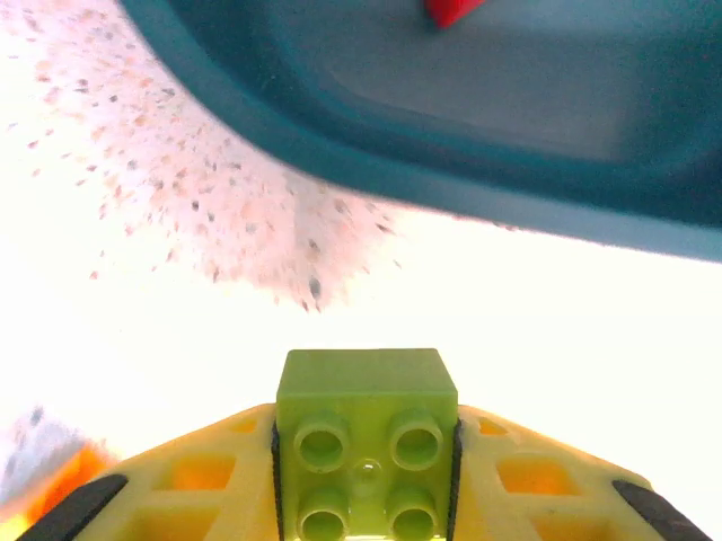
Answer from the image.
**Question:** Report the depth value at the spot at pixel (645, 375). (Unit: centimetres) A rough figure will do. Digits only.
**Answer:** 14

**Question:** From the camera, how far is the spot at pixel (643, 342)? (Unit: centimetres) A rough figure will do. Digits only.
**Answer:** 14

**Question:** please estimate depth for the spot at pixel (635, 436)
(Unit: centimetres) A rough figure will do. Digits only.
**Answer:** 15

**Question:** What's the 3D distance the spot at pixel (635, 436) to the spot at pixel (229, 133)? (Unit: centimetres) A rough figure will do. Digits only.
**Answer:** 16

**Question:** Tell me if the spot at pixel (625, 173) is beyond 30 cm from the camera.
**Answer:** no

**Question:** Would you say the spot at pixel (116, 408) sits under 20 cm away from the camera?
**Answer:** yes

